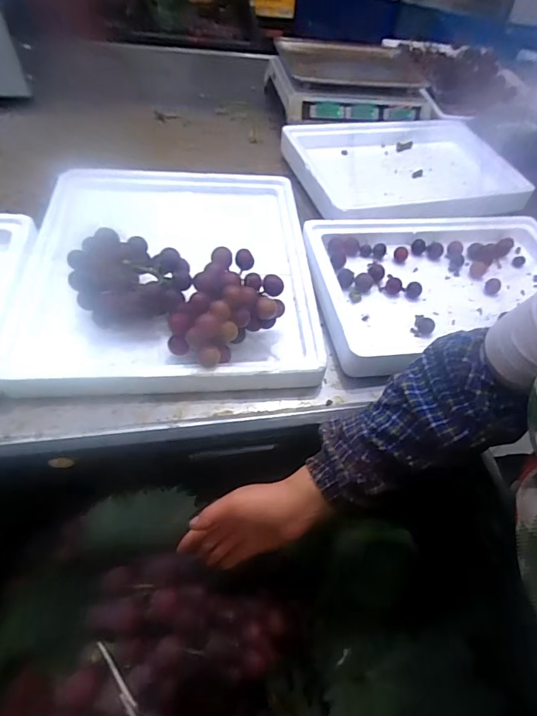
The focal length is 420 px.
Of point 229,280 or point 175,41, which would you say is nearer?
point 229,280

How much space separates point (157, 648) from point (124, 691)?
3.6cm

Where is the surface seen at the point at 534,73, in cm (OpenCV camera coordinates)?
(73.1, -77.5, 116.2)

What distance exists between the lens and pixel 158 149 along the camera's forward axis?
0.93 m

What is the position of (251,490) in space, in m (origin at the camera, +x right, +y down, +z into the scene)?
(-0.016, 0.138, 0.428)

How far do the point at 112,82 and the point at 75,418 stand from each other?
0.99m

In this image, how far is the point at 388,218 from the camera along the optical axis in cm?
72.5

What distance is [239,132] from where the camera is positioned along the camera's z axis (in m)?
0.96

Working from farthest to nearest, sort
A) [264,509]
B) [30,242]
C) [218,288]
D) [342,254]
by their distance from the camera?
[342,254] → [30,242] → [218,288] → [264,509]

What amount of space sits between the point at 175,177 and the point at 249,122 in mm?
331

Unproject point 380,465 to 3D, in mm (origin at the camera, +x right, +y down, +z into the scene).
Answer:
(108, 104, 392)

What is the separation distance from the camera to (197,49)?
1.20 m

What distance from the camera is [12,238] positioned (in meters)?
0.63

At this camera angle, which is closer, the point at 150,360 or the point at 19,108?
the point at 150,360

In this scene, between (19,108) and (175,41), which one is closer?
(19,108)

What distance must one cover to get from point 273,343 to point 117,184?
406mm

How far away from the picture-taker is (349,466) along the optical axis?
404mm

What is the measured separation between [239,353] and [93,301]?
18.9cm

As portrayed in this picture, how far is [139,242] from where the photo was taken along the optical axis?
1.804 ft

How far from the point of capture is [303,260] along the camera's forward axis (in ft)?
2.10

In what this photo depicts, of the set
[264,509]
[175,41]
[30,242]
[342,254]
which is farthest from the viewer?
[175,41]

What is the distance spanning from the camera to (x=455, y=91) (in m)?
1.03

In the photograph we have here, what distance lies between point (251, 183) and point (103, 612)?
2.213ft
